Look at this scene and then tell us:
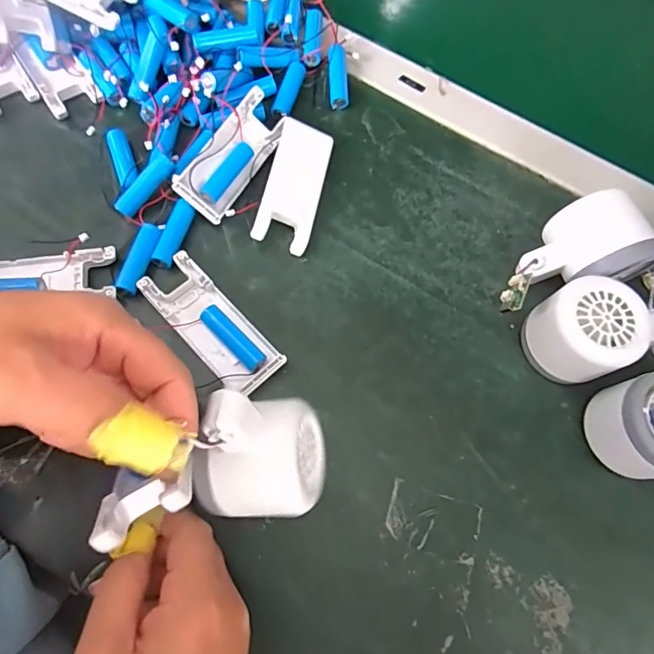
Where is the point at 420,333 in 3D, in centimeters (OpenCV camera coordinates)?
(6.4, 0.4, 33.1)

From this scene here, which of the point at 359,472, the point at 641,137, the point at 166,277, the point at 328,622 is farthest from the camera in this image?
the point at 641,137

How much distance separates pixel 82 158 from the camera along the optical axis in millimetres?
354

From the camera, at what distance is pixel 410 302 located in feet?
1.11

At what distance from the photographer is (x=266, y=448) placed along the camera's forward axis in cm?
23.7

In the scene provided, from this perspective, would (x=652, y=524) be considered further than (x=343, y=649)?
Yes

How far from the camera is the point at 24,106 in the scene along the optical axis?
372 millimetres

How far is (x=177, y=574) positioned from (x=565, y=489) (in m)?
0.23

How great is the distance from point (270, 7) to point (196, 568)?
41.6 cm

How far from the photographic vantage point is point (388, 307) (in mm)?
336

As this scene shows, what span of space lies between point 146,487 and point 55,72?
1.126 ft

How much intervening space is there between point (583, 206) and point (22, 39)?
43.3 centimetres

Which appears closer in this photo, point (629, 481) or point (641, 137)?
point (629, 481)

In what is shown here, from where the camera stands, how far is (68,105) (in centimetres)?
37.2

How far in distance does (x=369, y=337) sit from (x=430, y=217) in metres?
0.11

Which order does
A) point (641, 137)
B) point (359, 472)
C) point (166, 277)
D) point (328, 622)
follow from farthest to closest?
point (641, 137) > point (166, 277) > point (359, 472) > point (328, 622)

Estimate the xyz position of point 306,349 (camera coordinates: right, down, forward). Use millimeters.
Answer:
(-14, 15, 322)

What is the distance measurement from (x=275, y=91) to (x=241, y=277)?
0.16 metres

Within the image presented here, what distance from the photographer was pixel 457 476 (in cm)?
30.1

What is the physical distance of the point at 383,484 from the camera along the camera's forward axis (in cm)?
29.6

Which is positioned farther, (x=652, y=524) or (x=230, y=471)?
(x=652, y=524)

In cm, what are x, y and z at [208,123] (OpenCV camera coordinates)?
(-9.0, -15.4, 35.9)

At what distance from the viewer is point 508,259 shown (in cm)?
35.7
